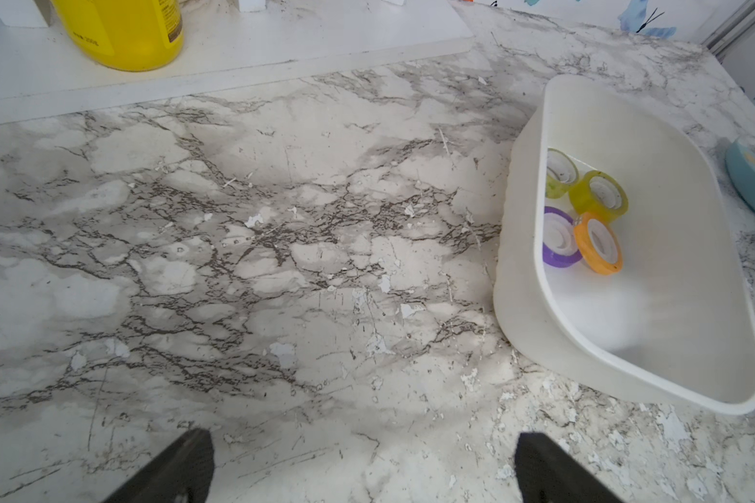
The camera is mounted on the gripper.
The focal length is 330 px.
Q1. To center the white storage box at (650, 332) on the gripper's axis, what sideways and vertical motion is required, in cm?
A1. 22.4 centimetres right, then 7.2 centimetres down

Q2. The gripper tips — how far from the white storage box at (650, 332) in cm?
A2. 27.5 centimetres

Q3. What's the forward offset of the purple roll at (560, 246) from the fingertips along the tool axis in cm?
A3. 18.4 centimetres

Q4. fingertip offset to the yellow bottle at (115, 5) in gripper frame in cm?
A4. 14.5 centimetres left, then 12.9 centimetres up, then 17.2 centimetres forward

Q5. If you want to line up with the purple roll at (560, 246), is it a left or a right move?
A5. right

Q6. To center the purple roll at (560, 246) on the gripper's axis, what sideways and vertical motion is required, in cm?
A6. 16.3 centimetres right, then 2.2 centimetres down

